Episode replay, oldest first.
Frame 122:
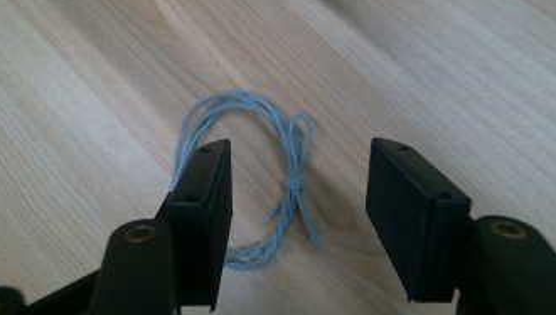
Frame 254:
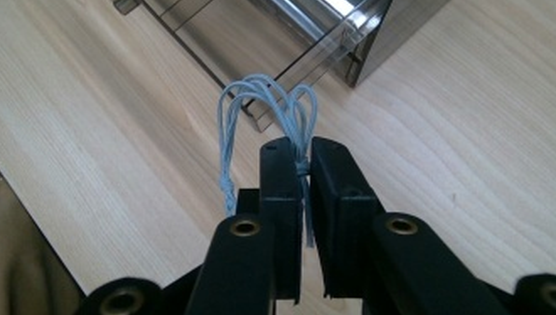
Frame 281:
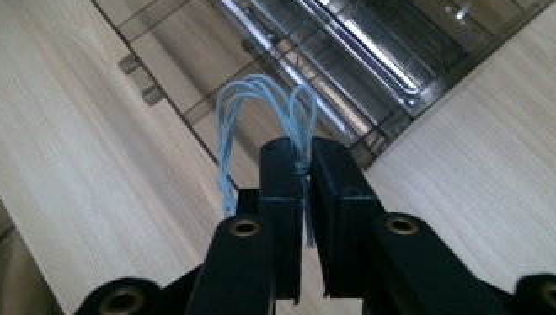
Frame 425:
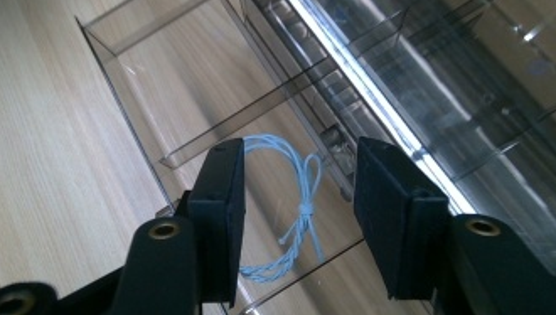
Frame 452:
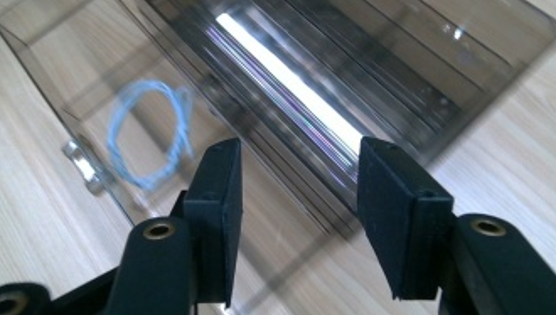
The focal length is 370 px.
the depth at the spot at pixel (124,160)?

275mm

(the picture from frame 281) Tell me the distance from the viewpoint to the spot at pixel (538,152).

277mm

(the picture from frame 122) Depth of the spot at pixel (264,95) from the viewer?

134mm

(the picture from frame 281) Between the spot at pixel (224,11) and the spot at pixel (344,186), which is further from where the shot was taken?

the spot at pixel (224,11)

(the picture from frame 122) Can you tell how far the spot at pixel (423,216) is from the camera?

72mm

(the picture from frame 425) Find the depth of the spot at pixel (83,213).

241mm

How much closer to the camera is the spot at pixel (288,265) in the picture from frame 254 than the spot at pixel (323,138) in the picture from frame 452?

196mm

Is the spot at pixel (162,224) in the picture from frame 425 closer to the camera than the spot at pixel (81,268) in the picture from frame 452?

yes

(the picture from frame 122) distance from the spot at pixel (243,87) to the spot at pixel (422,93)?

64mm

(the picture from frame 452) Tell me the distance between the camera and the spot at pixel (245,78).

293mm

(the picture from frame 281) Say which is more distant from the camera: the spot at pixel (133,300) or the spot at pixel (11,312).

the spot at pixel (11,312)

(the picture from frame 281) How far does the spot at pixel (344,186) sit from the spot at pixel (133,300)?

45mm

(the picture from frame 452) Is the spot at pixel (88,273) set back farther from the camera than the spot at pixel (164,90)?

no

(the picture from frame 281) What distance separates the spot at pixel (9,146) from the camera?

282mm

